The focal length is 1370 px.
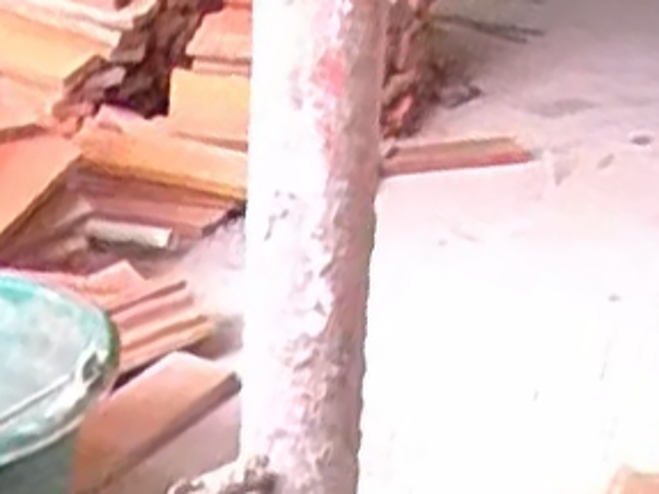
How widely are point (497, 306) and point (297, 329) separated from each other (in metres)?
0.977

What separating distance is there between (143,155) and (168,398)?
0.566 meters

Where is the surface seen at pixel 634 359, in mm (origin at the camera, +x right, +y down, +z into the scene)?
(281, 103, 1245)

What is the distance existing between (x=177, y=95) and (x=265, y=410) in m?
1.346

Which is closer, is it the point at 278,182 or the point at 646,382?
the point at 278,182

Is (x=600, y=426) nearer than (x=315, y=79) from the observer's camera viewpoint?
No

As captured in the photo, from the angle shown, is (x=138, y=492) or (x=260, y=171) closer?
(x=260, y=171)

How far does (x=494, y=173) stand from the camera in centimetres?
166.0

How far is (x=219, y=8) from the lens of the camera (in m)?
1.774

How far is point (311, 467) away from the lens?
0.489 meters

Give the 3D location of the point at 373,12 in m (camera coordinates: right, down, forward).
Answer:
(0.014, -0.073, 0.427)

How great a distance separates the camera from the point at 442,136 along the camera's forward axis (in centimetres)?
178.0

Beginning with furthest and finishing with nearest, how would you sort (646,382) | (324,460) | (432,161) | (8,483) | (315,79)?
(432,161)
(646,382)
(8,483)
(324,460)
(315,79)

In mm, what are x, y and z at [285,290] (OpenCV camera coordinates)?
(-15, 15, 467)

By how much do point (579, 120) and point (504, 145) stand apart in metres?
0.170

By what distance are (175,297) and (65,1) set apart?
0.769 meters

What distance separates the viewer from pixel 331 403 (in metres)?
0.479

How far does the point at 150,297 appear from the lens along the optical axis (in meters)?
1.195

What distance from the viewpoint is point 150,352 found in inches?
46.01

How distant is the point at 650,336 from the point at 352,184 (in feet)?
2.803

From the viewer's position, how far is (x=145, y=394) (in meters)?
1.109

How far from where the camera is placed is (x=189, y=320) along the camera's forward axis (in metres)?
1.177

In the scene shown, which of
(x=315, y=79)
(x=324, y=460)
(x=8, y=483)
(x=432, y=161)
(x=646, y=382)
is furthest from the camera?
(x=432, y=161)
